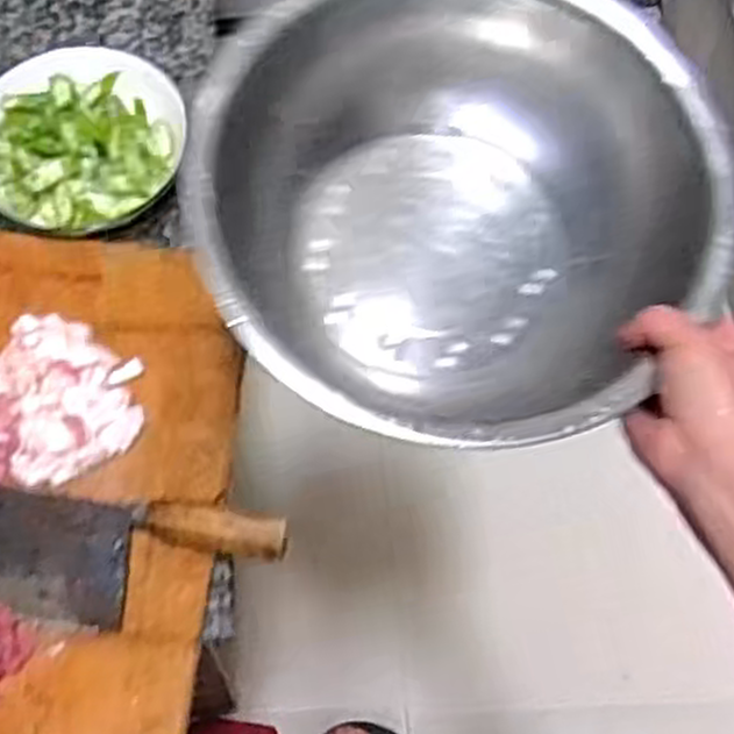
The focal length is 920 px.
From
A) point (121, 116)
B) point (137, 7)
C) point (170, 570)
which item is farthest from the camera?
point (137, 7)

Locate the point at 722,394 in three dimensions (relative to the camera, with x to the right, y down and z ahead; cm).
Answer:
(15.6, 1.6, 44.3)

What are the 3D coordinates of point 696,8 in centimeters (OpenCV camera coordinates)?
(52.4, -57.3, 172.2)

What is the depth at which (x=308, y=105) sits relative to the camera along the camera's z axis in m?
0.53

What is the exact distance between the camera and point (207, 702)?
1.20 meters

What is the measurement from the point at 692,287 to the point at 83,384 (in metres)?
0.37

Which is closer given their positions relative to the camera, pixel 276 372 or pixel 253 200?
pixel 276 372

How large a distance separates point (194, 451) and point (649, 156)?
1.046ft

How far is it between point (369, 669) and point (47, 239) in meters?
0.85

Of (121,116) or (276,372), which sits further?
(121,116)

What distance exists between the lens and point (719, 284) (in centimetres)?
50.6

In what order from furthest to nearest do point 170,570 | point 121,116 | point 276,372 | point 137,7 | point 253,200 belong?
point 137,7 > point 121,116 > point 170,570 > point 253,200 > point 276,372

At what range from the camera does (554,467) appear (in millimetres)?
1332

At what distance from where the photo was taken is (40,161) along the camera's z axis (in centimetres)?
68.9

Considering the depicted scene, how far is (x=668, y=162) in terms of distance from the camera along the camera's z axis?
0.53 m

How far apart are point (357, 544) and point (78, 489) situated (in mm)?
788

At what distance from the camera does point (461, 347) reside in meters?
0.55

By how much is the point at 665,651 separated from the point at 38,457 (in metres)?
0.98

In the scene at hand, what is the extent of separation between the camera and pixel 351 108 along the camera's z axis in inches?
21.91

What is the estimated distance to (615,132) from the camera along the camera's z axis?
539 millimetres

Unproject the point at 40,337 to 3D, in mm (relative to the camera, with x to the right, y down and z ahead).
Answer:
(-231, -20, 627)

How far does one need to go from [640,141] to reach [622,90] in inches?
1.18
